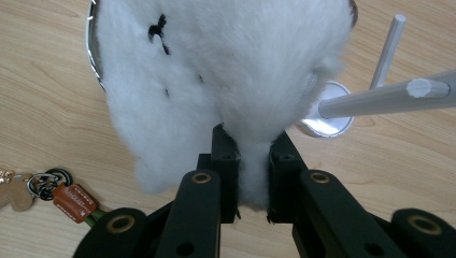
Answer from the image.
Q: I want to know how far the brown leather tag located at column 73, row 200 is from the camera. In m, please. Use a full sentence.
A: From where the picture was taken, the brown leather tag located at column 73, row 200 is about 0.214 m away.
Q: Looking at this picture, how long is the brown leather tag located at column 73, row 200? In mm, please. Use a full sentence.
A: At full length, the brown leather tag located at column 73, row 200 measures close to 39 mm.
